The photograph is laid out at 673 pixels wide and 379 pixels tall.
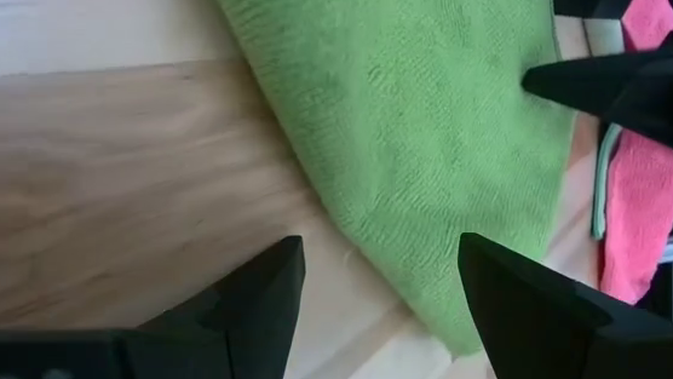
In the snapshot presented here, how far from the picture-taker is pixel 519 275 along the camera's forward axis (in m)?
0.076

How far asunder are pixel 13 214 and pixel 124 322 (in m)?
0.027

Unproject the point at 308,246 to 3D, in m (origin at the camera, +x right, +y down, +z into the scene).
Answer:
(-0.008, 0.015, 0.106)

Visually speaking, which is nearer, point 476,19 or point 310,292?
point 310,292

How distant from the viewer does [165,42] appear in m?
0.078

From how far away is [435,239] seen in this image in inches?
5.26

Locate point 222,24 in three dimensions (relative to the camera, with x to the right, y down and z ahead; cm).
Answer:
(-2.6, -3.7, 8.7)

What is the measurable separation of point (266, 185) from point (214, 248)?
0.019 m

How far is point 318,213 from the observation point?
0.109 m

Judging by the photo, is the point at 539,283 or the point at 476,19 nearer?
the point at 539,283

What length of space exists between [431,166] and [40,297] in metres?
0.110

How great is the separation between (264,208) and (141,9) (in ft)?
0.161

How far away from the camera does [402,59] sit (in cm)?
12.1

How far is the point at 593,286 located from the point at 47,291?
334mm

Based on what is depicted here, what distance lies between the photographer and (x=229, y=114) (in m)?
0.089

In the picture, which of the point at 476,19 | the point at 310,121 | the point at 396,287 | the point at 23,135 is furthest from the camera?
the point at 476,19

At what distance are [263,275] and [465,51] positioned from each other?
0.115 meters

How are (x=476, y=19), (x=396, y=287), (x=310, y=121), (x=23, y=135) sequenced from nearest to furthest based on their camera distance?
(x=23, y=135) → (x=310, y=121) → (x=396, y=287) → (x=476, y=19)

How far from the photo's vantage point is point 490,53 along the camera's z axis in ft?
0.514

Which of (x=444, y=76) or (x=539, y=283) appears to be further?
(x=444, y=76)

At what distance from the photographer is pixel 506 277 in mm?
79

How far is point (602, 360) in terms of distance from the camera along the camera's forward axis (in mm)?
55

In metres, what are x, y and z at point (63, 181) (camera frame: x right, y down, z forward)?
(-0.047, -0.001, 0.068)
